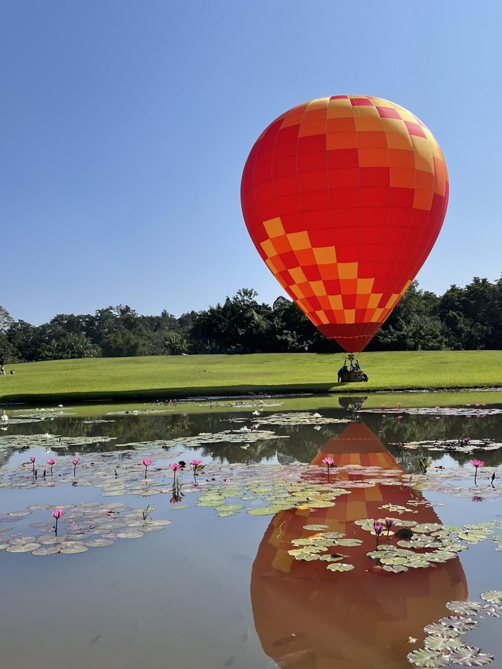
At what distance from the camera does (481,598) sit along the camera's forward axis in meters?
4.02

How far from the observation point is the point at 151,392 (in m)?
23.2

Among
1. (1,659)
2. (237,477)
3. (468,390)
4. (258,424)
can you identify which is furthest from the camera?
(468,390)

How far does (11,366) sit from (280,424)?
123ft

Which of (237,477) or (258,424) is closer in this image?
(237,477)

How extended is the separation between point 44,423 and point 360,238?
437 inches

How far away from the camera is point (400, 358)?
37.9m

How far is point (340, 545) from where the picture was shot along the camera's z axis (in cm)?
525

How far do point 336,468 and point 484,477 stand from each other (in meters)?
2.10

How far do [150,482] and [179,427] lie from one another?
6.57 metres

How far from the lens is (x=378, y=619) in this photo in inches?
152

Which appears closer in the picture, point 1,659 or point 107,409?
point 1,659

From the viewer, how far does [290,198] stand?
62.1ft

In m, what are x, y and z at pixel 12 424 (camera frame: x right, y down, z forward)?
(-6.54, 2.46, 16.16)

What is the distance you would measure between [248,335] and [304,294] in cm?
3932

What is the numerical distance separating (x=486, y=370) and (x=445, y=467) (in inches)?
911

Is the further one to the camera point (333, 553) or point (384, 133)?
point (384, 133)

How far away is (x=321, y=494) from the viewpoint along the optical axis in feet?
23.1

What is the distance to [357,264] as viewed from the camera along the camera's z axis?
1921cm

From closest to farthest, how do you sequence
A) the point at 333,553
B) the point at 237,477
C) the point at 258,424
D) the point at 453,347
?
the point at 333,553, the point at 237,477, the point at 258,424, the point at 453,347

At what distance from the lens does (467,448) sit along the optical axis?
33.0 feet

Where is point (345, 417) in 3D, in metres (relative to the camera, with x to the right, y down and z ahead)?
(2.48, 2.17, 15.02)

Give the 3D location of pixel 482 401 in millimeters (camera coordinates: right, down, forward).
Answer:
(7538, 2181, 18487)
